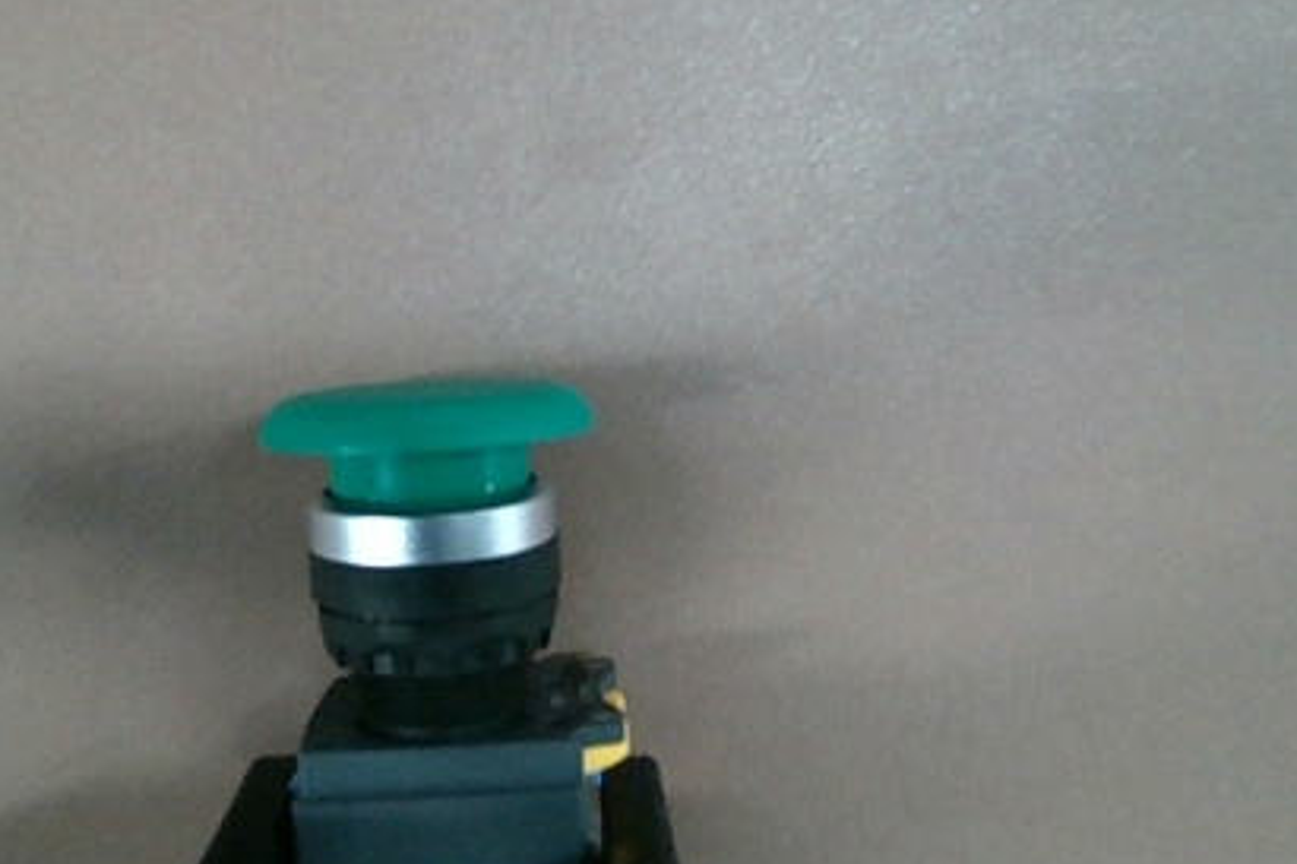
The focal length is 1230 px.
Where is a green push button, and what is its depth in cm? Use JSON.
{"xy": [409, 447], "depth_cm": 13.1}
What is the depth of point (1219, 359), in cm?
15.7
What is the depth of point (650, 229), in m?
0.157
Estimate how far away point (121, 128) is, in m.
0.157
